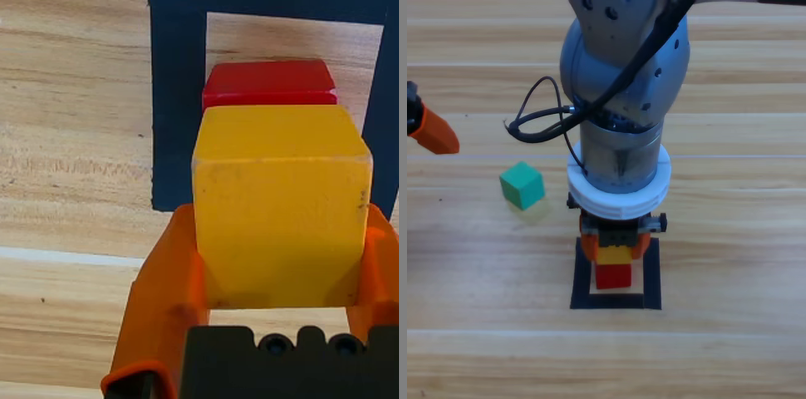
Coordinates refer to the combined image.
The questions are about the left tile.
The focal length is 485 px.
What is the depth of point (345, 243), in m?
0.113
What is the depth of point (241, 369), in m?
0.071
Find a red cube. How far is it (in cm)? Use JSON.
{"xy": [268, 83], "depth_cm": 14.9}
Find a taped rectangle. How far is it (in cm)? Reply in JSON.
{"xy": [177, 74], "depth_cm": 17.9}
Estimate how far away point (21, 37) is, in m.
0.174
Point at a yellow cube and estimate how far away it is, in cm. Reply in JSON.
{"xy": [281, 203], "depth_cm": 10.8}
